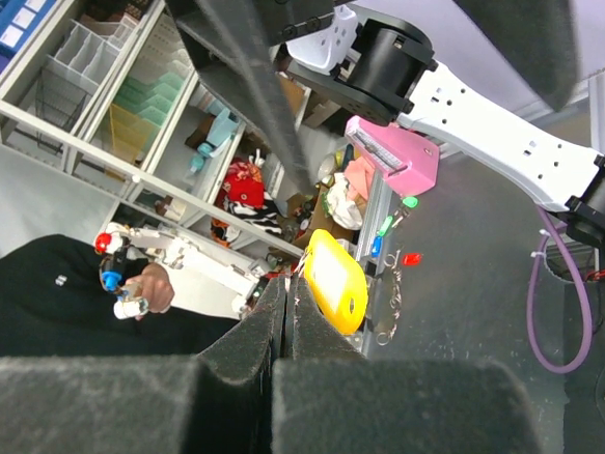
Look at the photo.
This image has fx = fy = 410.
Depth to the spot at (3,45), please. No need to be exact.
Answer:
about 1.67 metres
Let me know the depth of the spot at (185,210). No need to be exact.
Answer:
about 2.15 metres
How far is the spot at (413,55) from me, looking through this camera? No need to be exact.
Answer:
about 0.40 metres
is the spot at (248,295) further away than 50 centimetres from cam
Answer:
yes
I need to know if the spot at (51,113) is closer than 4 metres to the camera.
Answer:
yes
